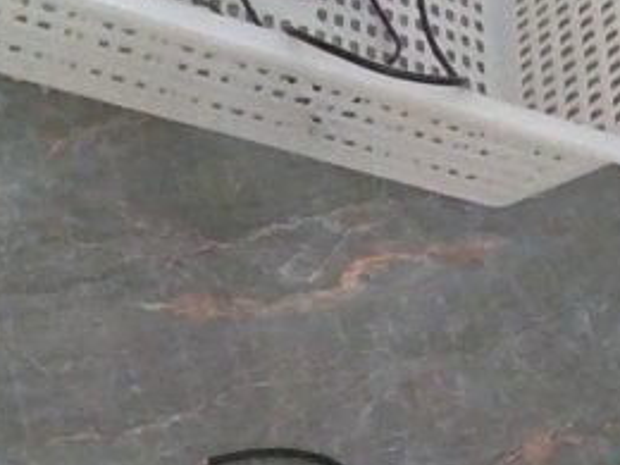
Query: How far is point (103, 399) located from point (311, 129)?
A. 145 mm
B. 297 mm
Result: A
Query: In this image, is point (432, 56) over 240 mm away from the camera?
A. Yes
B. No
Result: A
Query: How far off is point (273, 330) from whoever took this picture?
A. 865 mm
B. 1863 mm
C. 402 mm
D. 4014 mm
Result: C
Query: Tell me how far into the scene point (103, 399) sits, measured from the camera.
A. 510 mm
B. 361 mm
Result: B
